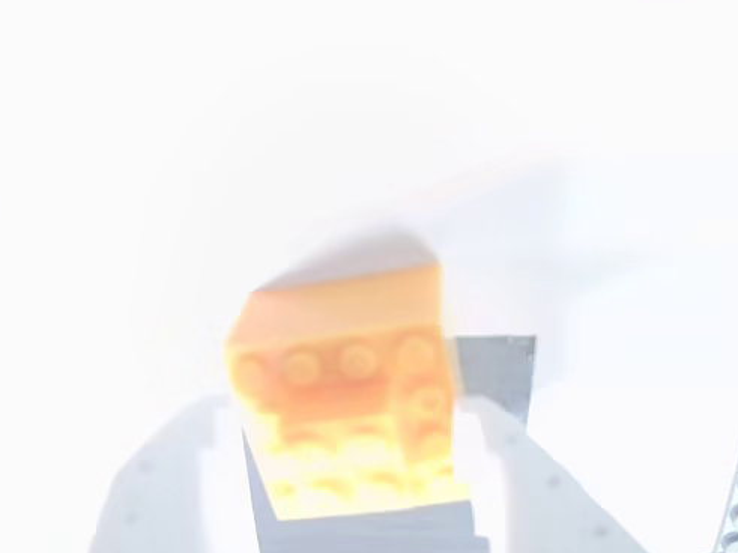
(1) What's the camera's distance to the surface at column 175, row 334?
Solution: 0.140 meters
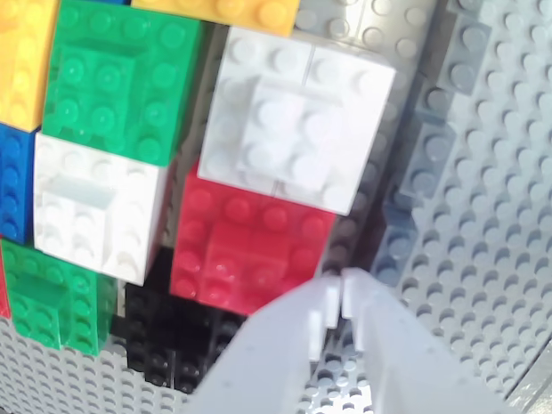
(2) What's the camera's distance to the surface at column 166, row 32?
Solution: 0.085 meters
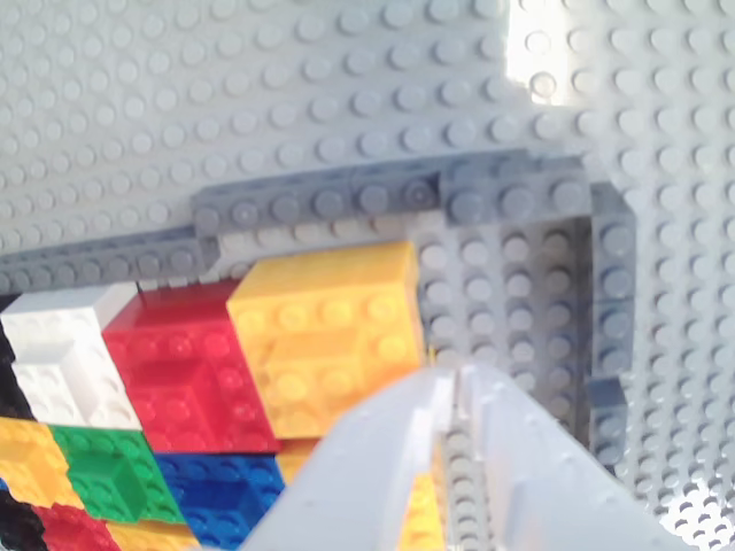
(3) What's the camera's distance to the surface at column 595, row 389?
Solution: 0.119 meters
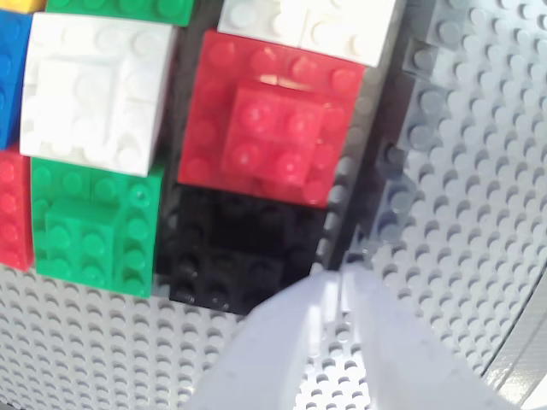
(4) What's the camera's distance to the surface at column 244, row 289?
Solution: 0.105 meters
